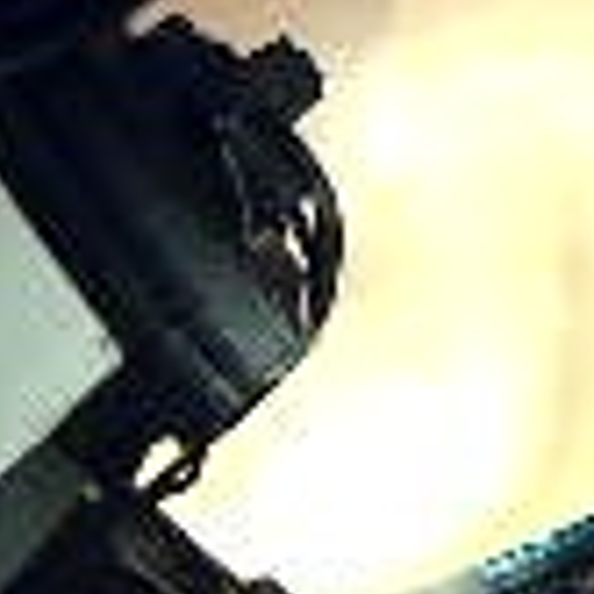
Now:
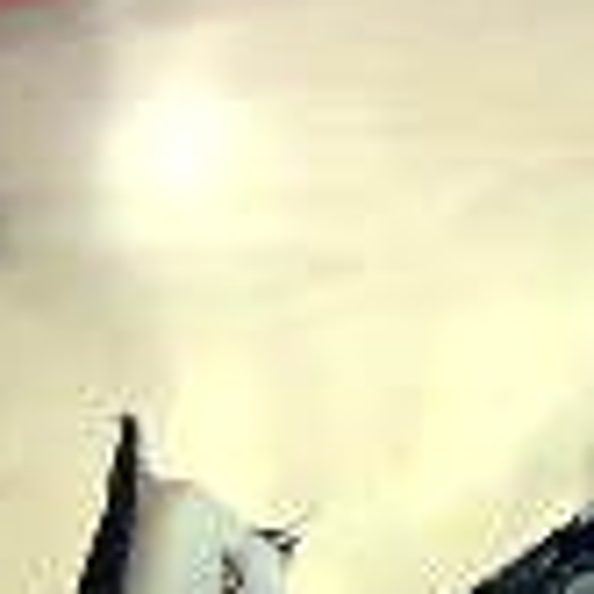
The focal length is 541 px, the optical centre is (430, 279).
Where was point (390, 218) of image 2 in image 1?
out of view
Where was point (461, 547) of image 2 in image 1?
out of view
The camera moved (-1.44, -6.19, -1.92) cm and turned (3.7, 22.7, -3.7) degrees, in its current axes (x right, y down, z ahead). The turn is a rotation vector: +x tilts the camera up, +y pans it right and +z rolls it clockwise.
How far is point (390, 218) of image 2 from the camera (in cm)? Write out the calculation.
In image 1: out of view, so can't triangulate
Estimated depth ≈ 16.1 cm
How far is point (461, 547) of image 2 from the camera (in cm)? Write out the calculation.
In image 1: out of view, so can't triangulate
Estimated depth ≈ 28.0 cm
